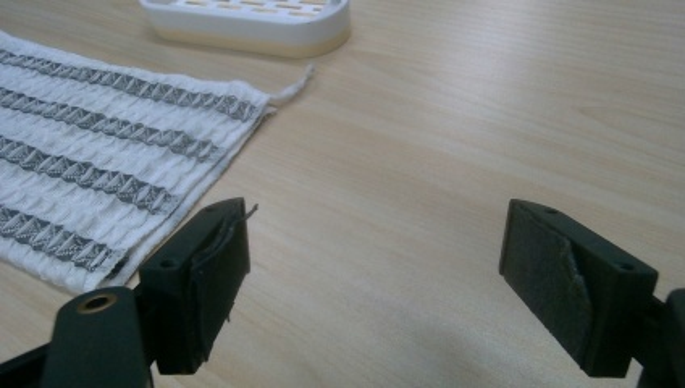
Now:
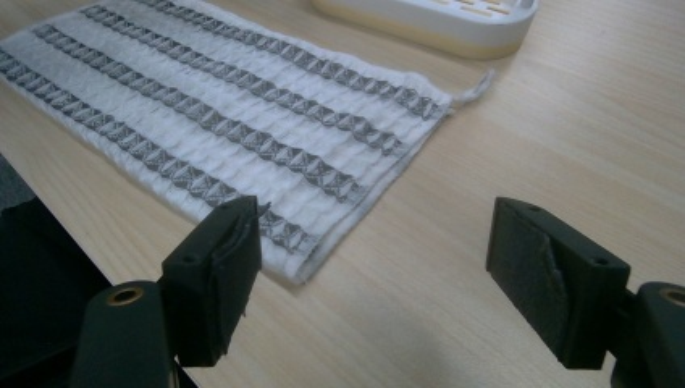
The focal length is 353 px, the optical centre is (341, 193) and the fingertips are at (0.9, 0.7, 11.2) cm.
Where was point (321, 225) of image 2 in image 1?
[129, 240]
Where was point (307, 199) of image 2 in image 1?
[120, 217]
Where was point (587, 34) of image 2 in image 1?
[409, 19]
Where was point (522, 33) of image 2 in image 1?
[344, 27]
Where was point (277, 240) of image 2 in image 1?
[80, 262]
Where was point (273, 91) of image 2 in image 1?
[103, 121]
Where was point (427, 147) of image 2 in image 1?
[248, 147]
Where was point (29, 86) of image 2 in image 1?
out of view
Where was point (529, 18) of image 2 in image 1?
[340, 13]
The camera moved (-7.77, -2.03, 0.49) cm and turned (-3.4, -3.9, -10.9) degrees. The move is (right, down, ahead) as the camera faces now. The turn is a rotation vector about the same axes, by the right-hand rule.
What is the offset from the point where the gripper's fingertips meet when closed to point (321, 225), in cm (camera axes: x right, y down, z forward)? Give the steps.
In image 1: (129, 240)
Lens distortion: small
With the camera's turn undone = (129, 240) rotated by (3.4, 3.9, 10.9) degrees = (158, 181)
Disparity in x = 158 − 321 = -163 px
Pixels from centre = 158 − 341 = -183 px
Depth = (focal length × move right − pixels from centre × move ahead) ÷ disparity = (353 × (-7.77) − (-183) × 0.49) ÷ (-163) = (-2742.81 − (-89.67)) ÷ (-163) = -2653.14 ÷ (-163) = 16.3 cm
Right of the camera = (x − centre x) × depth ÷ focal length = (321 − 341) × 16.3 ÷ 353 = -0.9 cm
Down from the camera = (y − centre y) × depth ÷ focal length = (225 − 193) × 16.3 ÷ 353 = 1.5 cm
Offset = (right, down, depth) − fingertips = (-0.9, 1.5, 16.3) − (0.9, 0.7, 11.2) = (-1.8, 0.8, 5.1) cm
Would the fingertips close on that exact spot? no
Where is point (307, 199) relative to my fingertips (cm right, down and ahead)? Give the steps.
In image 1: (120, 217)
Lens distortion: small
With the camera's turn undone = (120, 217) rotated by (3.4, 3.9, 10.9) degrees = (153, 157)
Disparity in x = 153 − 307 = -154 px
Pixels from centre = 153 − 341 = -188 px
Depth = (focal length × move right − pixels from centre × move ahead) ÷ disparity = (353 × (-7.77) − (-188) × 0.49) ÷ (-154) = (-2742.81 − (-92.12)) ÷ (-154) = -2650.69 ÷ (-154) = 17.2 cm
Right of the camera = (x − centre x) × depth ÷ focal length = (307 − 341) × 17.2 ÷ 353 = -1.7 cm
Down from the camera = (y − centre y) × depth ÷ focal length = (199 − 193) × 17.2 ÷ 353 = 0.3 cm
Offset = (right, down, depth) − fingertips = (-1.7, 0.3, 17.2) − (0.9, 0.7, 11.2) = (-2.6, -0.4, 6.0) cm
Would the fingertips close on that exact spot? no
